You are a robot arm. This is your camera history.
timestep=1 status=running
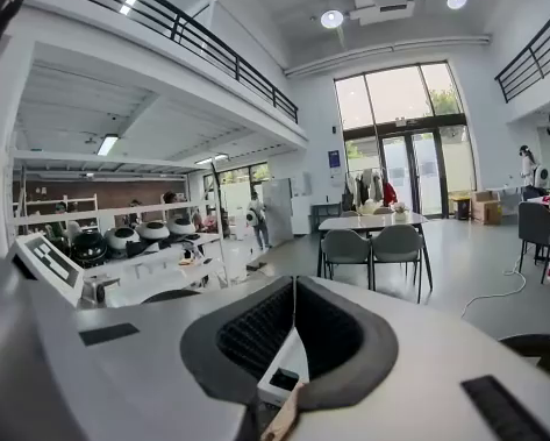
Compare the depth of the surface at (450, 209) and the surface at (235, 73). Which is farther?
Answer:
The surface at (450, 209).
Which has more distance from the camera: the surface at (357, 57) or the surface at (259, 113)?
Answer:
The farther one is the surface at (357, 57).
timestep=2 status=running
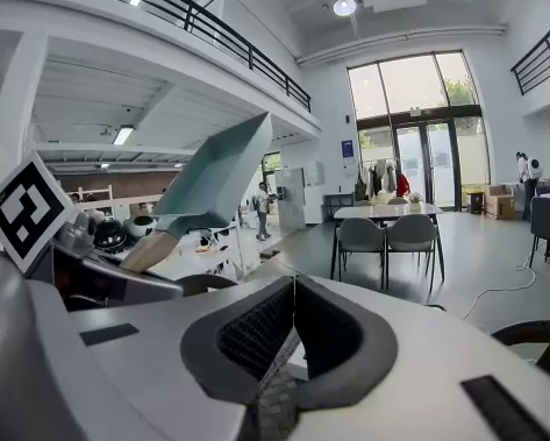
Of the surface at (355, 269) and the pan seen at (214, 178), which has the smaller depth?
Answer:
The nearer one is the pan seen at (214, 178).
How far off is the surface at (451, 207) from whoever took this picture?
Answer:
About 3.29 m from the camera.
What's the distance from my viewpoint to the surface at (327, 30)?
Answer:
Its depth is about 3.33 m.
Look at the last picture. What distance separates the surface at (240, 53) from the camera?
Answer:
I'd estimate 2.28 m.
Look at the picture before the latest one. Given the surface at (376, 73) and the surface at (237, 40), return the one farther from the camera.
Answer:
I think the surface at (376, 73).
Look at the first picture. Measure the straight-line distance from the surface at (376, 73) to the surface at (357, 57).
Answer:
It comes to 0.77 m.
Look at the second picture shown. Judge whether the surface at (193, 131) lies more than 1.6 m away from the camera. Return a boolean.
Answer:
true
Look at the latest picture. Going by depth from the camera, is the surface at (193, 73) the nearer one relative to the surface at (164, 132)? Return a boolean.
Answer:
true
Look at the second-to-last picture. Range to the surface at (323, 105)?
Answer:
Roughly 4.35 m.
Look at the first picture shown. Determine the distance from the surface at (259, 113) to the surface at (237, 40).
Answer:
They're about 2.15 m apart.
